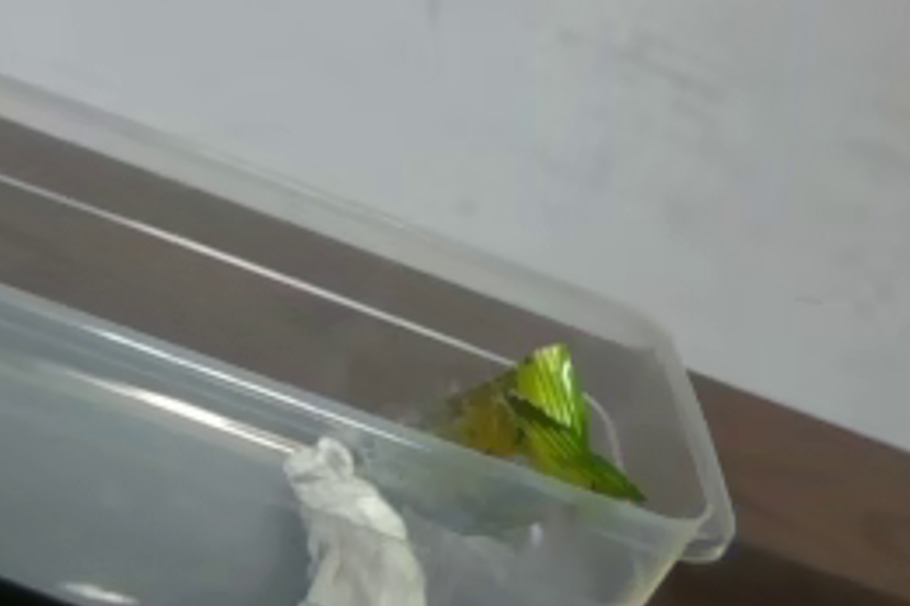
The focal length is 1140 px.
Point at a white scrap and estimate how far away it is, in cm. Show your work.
Location: (365, 586)
Edge pixels: (312, 568), (413, 558)
Size in the image = √((413 - 312)² + (568 - 558)²) = 101 px
Actual size ≈ 2.6 cm
Depth = focal length · actual size / size in the image = 1140 · 2.6 / 101 = 29.3 cm
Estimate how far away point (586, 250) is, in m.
0.590
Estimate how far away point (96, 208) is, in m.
0.384
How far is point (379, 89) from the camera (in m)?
0.565
